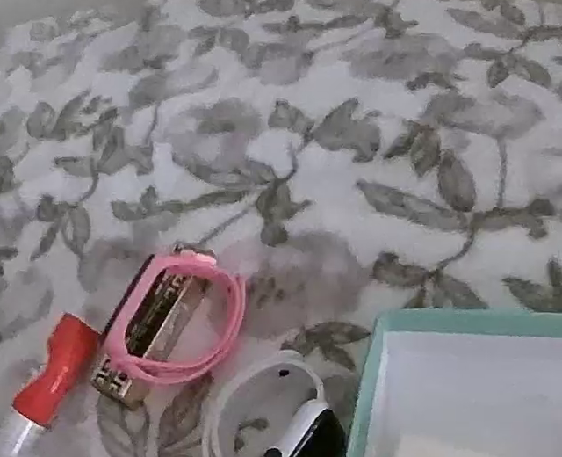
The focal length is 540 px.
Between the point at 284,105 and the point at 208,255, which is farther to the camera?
the point at 284,105

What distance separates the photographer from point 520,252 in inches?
9.16

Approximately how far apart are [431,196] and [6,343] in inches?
9.27

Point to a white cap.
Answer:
(20,438)

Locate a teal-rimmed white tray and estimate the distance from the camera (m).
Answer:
(373, 360), 0.187 m

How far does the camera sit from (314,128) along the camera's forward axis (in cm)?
31.1

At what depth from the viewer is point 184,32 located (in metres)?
0.424

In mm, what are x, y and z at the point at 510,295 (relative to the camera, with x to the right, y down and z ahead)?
(101, 27, 221)

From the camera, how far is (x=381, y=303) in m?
0.232

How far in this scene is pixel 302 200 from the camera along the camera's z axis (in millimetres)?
276

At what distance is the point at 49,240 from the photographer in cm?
30.3

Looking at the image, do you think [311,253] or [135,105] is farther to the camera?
[135,105]

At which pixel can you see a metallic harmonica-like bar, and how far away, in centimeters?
(167, 325), 23.2 centimeters

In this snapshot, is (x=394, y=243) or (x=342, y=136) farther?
(x=342, y=136)

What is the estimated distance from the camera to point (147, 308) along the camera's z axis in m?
0.221

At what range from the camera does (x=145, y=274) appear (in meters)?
0.220

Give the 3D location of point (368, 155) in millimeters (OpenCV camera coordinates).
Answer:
(46, -39, 285)

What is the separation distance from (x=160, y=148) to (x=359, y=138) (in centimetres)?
12.3

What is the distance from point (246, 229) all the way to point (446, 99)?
14.5 centimetres

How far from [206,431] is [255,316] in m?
0.063
